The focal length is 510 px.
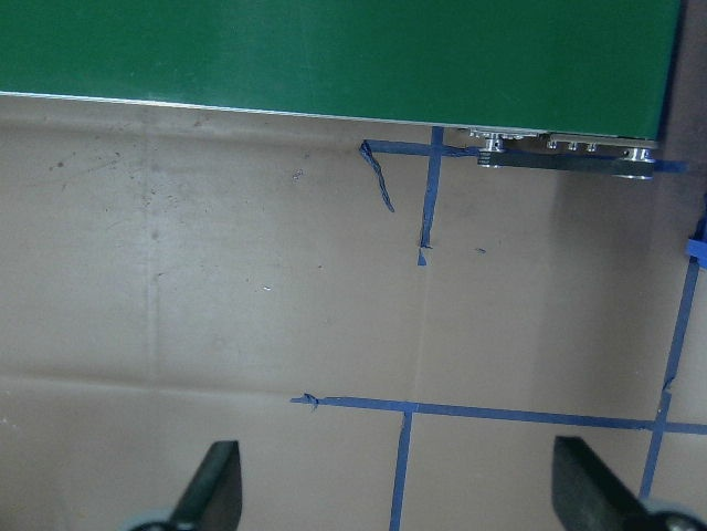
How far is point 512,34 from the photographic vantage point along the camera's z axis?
35.6 centimetres

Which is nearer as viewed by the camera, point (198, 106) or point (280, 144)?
point (198, 106)

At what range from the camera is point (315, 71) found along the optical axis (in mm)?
364

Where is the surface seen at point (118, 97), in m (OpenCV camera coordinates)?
(-0.171, -0.121, 0.369)

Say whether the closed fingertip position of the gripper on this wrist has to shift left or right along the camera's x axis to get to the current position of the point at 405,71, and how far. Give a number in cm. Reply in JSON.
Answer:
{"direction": "right", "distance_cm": 2.4}

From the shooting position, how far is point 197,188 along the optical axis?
0.455m

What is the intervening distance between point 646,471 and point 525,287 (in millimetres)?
225

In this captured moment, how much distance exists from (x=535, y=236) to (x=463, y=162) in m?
0.092

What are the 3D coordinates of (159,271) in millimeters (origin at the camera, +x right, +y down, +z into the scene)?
(-180, 6, 471)

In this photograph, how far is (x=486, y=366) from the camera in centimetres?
48.0

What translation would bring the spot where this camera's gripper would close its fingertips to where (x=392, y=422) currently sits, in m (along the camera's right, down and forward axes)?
(0.024, 0.093, 0.334)

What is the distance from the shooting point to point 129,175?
454mm

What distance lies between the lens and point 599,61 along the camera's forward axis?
1.170 ft

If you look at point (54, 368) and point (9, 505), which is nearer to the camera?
point (54, 368)

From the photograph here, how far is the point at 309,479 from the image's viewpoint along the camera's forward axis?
20.08 inches

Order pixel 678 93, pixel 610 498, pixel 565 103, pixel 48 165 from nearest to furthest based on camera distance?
1. pixel 610 498
2. pixel 565 103
3. pixel 678 93
4. pixel 48 165

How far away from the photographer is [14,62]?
1.205ft

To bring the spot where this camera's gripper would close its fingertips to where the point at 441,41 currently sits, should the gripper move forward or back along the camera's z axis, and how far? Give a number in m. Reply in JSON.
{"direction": "forward", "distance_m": 0.198}

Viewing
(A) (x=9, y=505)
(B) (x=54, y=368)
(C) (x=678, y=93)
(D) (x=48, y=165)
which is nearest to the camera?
(C) (x=678, y=93)

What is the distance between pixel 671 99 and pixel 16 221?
0.582 metres

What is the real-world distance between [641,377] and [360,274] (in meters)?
0.279

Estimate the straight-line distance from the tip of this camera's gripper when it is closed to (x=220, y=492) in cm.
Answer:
5.7

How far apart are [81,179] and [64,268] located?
0.277 feet

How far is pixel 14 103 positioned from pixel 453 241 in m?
0.402

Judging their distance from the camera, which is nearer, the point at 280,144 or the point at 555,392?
the point at 280,144

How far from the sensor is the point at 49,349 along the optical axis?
0.491 metres

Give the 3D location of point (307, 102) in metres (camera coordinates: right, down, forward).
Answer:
(-0.034, -0.116, 0.367)
